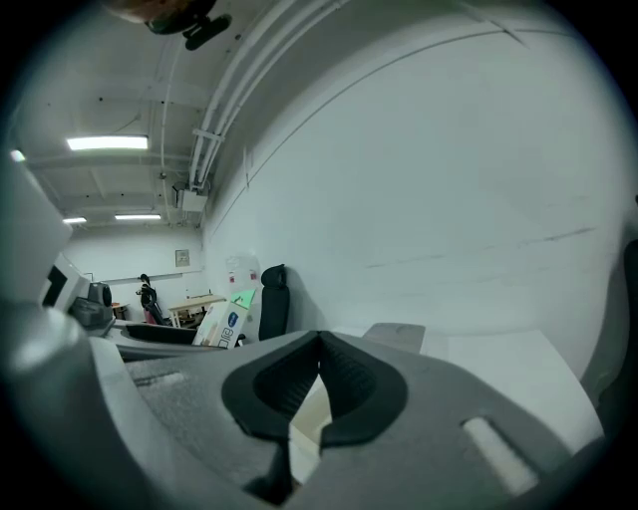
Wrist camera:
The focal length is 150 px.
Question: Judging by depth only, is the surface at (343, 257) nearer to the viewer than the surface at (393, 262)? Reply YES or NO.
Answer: NO.

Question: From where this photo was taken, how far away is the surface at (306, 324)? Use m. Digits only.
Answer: 1.015

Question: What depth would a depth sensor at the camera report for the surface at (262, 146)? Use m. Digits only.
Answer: 1.360

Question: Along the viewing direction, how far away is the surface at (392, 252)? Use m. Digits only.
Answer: 0.612

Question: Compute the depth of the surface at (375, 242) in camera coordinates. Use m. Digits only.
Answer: 0.662

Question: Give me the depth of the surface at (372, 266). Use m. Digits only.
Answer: 0.678

